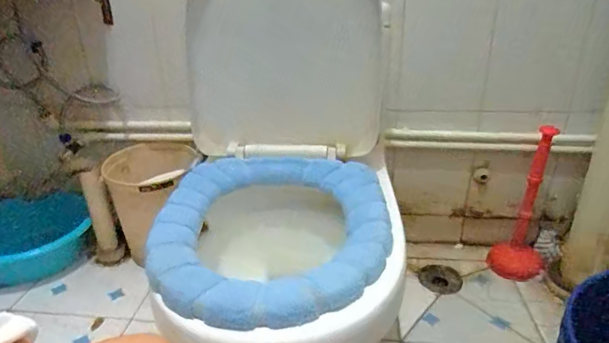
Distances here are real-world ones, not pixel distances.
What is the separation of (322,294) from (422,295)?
66.6cm

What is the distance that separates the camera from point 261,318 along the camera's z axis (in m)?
0.44

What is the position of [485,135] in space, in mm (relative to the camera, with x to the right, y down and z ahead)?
(434, -88, 1046)

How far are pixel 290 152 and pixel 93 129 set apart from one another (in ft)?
2.21

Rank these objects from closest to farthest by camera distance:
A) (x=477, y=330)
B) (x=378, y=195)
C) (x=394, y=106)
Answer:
(x=378, y=195)
(x=477, y=330)
(x=394, y=106)

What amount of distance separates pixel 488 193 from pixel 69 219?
1087 millimetres

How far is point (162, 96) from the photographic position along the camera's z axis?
1164 mm

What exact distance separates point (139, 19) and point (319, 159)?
67.6 centimetres

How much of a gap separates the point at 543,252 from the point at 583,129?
0.34 m

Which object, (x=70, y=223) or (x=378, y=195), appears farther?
(x=70, y=223)

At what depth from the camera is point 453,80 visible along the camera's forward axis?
0.97m

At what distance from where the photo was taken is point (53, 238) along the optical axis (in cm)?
112.7

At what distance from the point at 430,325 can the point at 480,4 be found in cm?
69.2

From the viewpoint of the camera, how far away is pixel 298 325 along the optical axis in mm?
442

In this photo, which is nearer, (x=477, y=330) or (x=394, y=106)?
(x=477, y=330)

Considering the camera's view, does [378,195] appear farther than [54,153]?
No

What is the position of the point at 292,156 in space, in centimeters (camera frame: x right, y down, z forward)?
(-2.1, -2.7, 77.1)

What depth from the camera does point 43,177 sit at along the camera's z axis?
3.649 ft

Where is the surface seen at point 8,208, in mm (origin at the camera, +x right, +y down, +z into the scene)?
(-746, 94, 1097)

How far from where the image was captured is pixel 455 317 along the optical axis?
38.81 inches

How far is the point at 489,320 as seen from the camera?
3.176ft

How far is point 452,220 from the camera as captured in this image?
118.7 centimetres

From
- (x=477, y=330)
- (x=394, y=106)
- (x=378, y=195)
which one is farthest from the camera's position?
(x=394, y=106)
